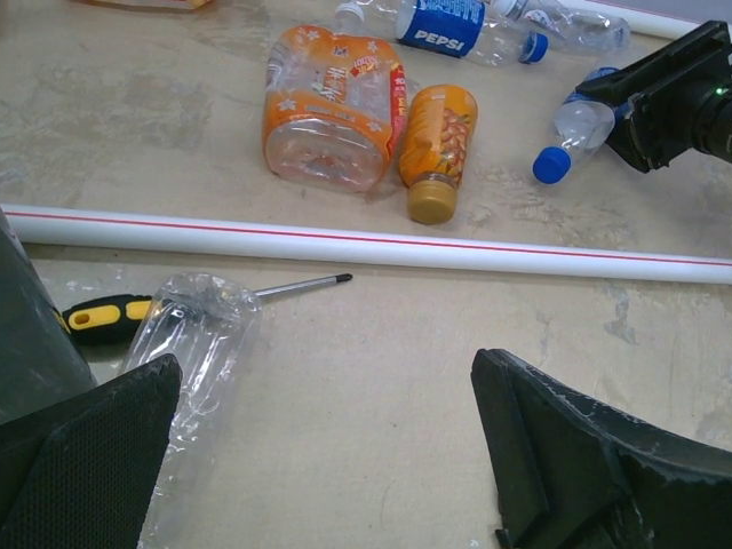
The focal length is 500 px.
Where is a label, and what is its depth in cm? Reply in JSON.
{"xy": [334, 73], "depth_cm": 42.3}
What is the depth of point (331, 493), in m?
0.317
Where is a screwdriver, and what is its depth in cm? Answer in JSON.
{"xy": [102, 320], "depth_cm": 30.2}
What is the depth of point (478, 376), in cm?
14.5
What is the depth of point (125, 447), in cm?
10.7
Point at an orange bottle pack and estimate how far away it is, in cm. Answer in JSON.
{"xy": [334, 117], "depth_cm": 37.2}
